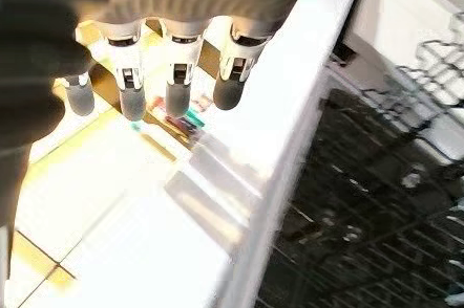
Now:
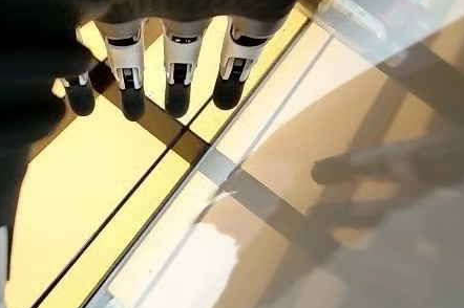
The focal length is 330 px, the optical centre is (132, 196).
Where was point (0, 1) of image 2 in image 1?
on the gripper
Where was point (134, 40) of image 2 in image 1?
on the gripper
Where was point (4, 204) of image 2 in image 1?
on the gripper
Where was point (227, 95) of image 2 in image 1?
on the gripper
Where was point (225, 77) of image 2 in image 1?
on the gripper
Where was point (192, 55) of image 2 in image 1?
on the gripper
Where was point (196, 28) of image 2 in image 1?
on the gripper
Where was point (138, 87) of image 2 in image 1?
on the gripper
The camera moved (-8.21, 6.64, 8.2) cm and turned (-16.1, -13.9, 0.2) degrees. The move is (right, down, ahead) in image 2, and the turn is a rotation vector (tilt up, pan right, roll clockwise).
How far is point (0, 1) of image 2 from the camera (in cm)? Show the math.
Match in image 1: it moves with the camera, so can't triangulate
Depth by eye ≈ 4.9 cm
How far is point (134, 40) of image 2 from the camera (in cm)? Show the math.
Match in image 1: it moves with the camera, so can't triangulate
Depth by eye ≈ 14.5 cm
